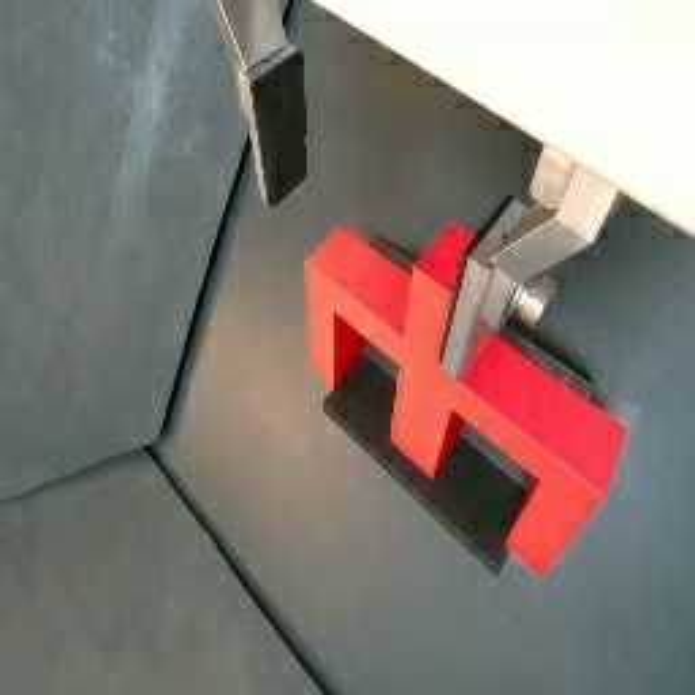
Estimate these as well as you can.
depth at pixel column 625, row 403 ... 216 millimeters
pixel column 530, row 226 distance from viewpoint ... 101 millimeters
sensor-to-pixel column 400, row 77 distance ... 272 millimeters
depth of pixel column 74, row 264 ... 327 millimeters
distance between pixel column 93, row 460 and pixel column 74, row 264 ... 132 millimeters
